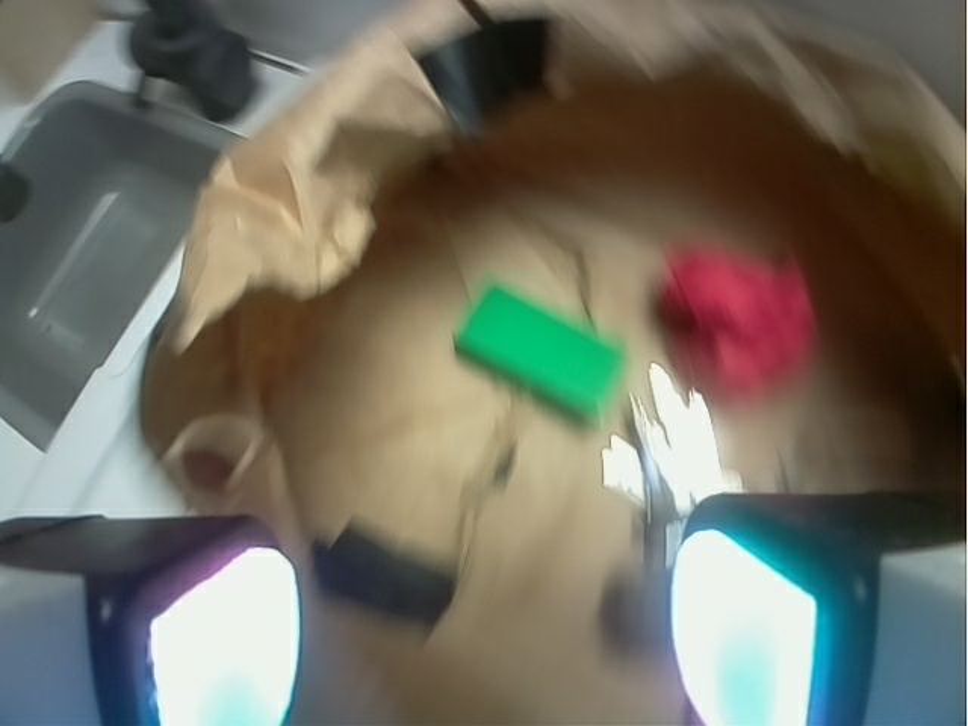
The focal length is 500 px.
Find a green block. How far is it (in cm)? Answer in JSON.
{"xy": [555, 356], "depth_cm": 18.0}
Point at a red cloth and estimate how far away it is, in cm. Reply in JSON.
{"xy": [737, 313], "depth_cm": 15.1}
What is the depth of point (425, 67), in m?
0.12
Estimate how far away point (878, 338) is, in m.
0.17
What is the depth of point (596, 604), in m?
0.17
